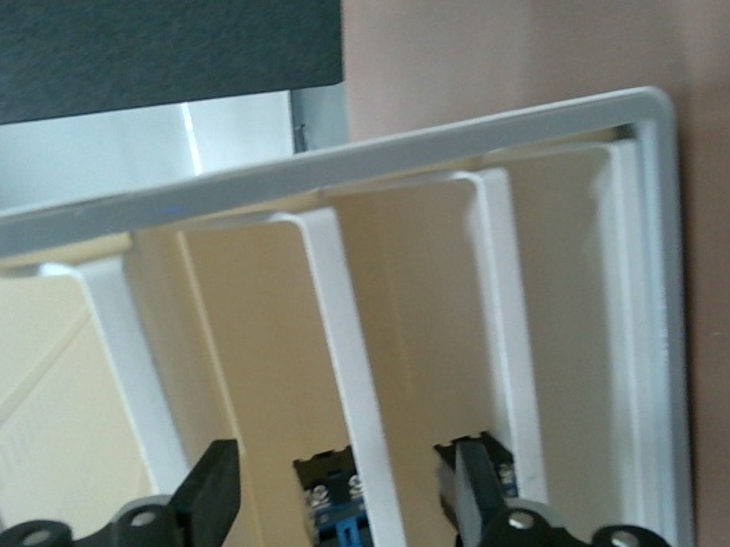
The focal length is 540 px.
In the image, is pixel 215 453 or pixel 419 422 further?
pixel 419 422

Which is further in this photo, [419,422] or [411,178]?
[419,422]

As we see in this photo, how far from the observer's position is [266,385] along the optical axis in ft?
0.78

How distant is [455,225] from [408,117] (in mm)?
293

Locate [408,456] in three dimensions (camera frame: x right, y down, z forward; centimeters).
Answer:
(2.1, 8.7, 25.1)

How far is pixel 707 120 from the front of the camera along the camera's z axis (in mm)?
208

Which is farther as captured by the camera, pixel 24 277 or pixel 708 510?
pixel 708 510

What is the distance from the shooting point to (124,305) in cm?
15.7

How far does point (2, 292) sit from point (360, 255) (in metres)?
0.15

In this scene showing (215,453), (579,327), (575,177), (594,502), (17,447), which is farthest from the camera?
(594,502)

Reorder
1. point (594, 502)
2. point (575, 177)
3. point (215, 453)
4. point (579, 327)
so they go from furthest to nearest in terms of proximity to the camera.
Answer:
1. point (594, 502)
2. point (579, 327)
3. point (575, 177)
4. point (215, 453)

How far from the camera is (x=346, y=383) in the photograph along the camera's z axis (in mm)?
196

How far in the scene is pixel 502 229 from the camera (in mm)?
197

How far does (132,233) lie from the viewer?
0.16m

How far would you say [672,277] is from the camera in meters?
0.23

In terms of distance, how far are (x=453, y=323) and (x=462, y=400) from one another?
0.04 metres

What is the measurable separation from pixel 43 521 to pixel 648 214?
231mm

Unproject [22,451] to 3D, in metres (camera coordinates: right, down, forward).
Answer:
(-0.132, 0.069, 0.207)

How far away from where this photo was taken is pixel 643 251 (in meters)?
0.23

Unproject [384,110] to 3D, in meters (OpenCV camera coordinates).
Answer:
(0.020, -0.160, 0.528)

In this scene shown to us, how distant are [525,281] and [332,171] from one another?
0.14 m

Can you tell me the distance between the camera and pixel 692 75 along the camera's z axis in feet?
0.69

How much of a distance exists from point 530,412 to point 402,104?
0.34 metres
